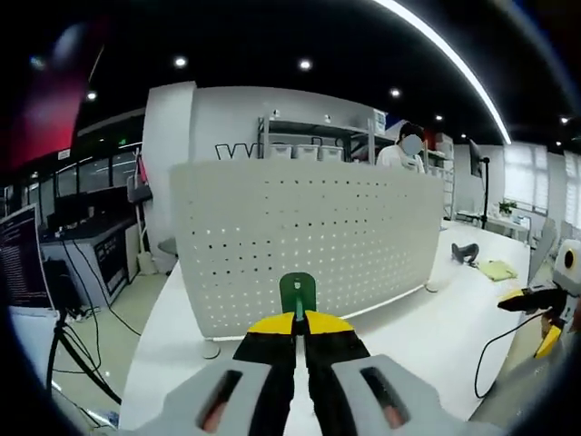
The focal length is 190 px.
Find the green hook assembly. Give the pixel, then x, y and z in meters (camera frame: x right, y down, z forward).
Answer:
(297, 292), at (0.001, 0.048, 0.126)

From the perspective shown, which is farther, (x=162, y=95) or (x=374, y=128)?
(x=374, y=128)

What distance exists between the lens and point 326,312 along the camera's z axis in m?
0.417

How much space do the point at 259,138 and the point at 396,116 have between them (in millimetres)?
2958

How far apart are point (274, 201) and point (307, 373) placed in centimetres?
33.1

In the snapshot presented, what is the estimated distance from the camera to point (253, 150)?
2.575 m

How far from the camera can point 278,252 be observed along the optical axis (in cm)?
34.6

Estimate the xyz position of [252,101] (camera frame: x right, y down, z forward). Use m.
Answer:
(-0.641, -1.812, 2.412)

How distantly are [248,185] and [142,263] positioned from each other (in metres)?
2.525

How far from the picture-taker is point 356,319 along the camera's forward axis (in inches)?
17.11

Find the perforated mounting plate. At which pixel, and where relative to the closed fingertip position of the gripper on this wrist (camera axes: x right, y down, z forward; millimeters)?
(310,238), offset (30, -20, 236)

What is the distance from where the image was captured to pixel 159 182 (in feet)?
6.474

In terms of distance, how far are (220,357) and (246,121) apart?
2829mm

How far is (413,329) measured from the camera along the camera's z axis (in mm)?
359

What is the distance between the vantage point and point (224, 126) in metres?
2.371

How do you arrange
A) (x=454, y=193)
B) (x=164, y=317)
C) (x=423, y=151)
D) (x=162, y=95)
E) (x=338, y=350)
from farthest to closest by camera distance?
(x=454, y=193) > (x=423, y=151) > (x=162, y=95) > (x=164, y=317) > (x=338, y=350)

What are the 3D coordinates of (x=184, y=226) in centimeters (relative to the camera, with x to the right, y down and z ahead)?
(-18.7, 0.7, 28.5)

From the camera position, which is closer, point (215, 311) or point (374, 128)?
point (215, 311)

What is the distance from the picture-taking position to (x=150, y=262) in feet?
6.276
